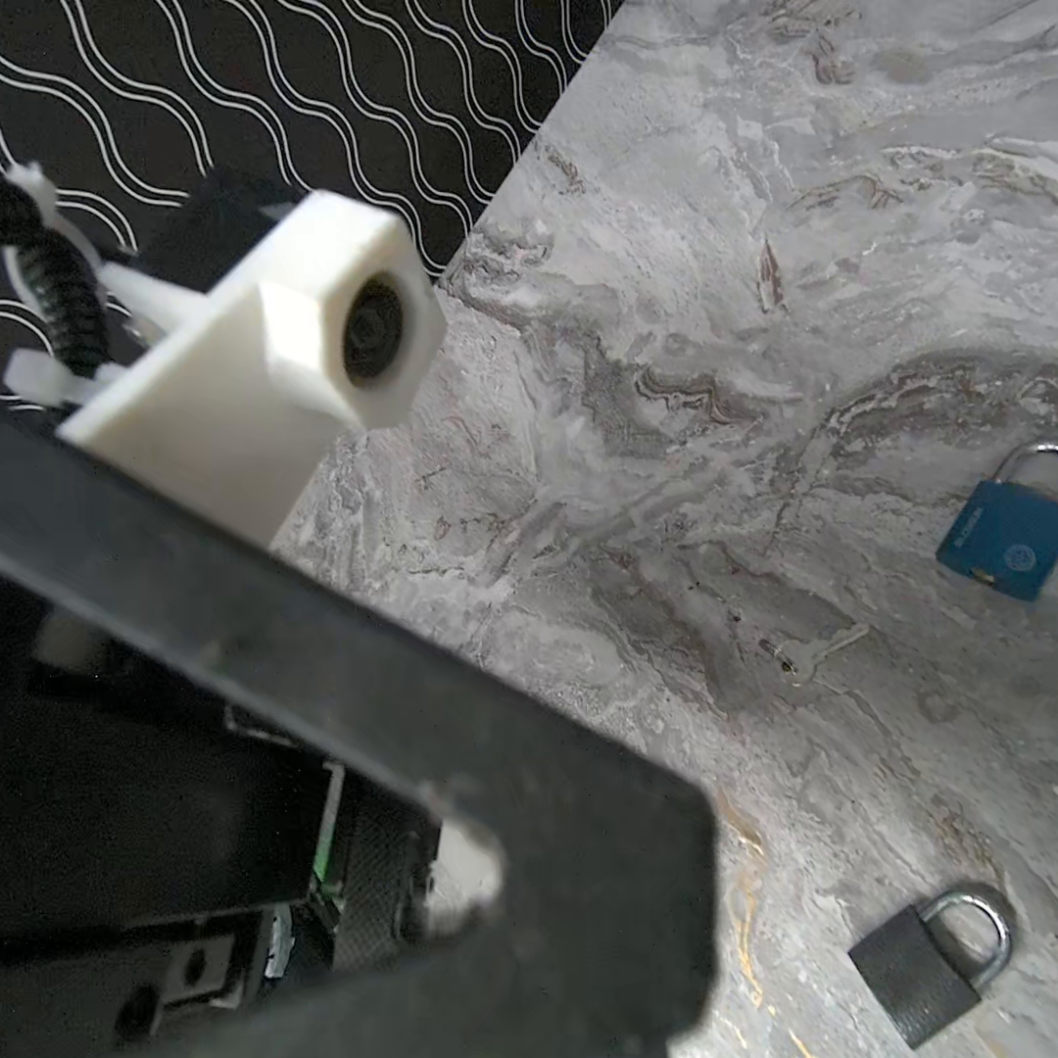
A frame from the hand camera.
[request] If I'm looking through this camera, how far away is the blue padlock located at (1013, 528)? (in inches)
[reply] 10.1 in
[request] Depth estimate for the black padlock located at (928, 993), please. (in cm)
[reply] 22.0 cm
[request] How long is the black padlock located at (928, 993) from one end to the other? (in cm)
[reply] 5.1 cm
